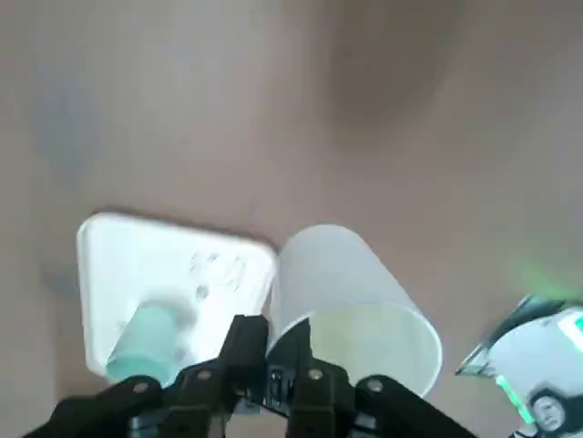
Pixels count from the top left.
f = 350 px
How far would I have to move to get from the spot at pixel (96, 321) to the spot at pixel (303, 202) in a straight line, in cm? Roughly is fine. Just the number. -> 33
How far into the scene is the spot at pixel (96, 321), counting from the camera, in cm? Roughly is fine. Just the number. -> 47
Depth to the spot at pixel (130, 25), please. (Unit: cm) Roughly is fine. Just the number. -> 27
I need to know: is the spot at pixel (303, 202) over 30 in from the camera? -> Nope.
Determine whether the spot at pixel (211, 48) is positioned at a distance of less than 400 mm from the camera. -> Yep.
